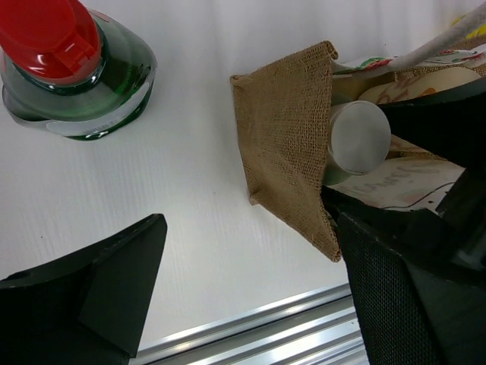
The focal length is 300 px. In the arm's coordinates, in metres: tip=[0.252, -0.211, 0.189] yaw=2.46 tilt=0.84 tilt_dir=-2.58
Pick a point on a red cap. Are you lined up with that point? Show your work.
Red cap: at (49, 37)
Where the gripper would land if it went straight down: (195, 188)
Offset right in the image ≈ -0.073 m
Offset up in the image ≈ 0.068 m
Image right, in the arm's axes = (cos(yaw), sin(yaw)) = (cos(2.46), sin(2.46)) = (-0.777, 0.630)
Image up, in the arm's axes = (-sin(yaw), cos(yaw)) = (-0.630, -0.777)
Move = offset right × image right + offset up × image up = -0.073 × (-0.777, 0.630) + 0.068 × (-0.630, -0.777) = (0.014, -0.099) m
New position = tip + move = (0.252, -0.211) + (0.014, -0.099) = (0.266, -0.310) m
Distance to move = √(0.014² + (-0.099)²) = 0.100 m
Lined up (within 0.02 m)? 0.100 ≥ 0.02, so no
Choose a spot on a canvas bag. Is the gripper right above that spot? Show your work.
Canvas bag: at (282, 100)
Where the gripper would land if it went straight down: (195, 188)
Offset right in the image ≈ 0.046 m
Offset up in the image ≈ 0.072 m
Image right, in the arm's axes = (cos(yaw), sin(yaw)) = (cos(2.46), sin(2.46)) = (-0.777, 0.630)
Image up, in the arm's axes = (-sin(yaw), cos(yaw)) = (-0.630, -0.777)
Move = offset right × image right + offset up × image up = 0.046 × (-0.777, 0.630) + 0.072 × (-0.630, -0.777) = (-0.081, -0.027) m
New position = tip + move = (0.252, -0.211) + (-0.081, -0.027) = (0.171, -0.238) m
Distance to move = √((-0.081)² + (-0.027)²) = 0.085 m
Lined up (within 0.02 m)? 0.085 ≥ 0.02, so no
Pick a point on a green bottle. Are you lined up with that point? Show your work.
Green bottle: at (78, 74)
Where the gripper would land if it went straight down: (195, 188)
Offset right in the image ≈ -0.069 m
Offset up in the image ≈ 0.061 m
Image right, in the arm's axes = (cos(yaw), sin(yaw)) = (cos(2.46), sin(2.46)) = (-0.777, 0.630)
Image up, in the arm's axes = (-sin(yaw), cos(yaw)) = (-0.630, -0.777)
Move = offset right × image right + offset up × image up = -0.069 × (-0.777, 0.630) + 0.061 × (-0.630, -0.777) = (0.015, -0.091) m
New position = tip + move = (0.252, -0.211) + (0.015, -0.091) = (0.267, -0.302) m
Distance to move = √(0.015² + (-0.091)²) = 0.092 m
Lined up (within 0.02 m)? 0.092 ≥ 0.02, so no
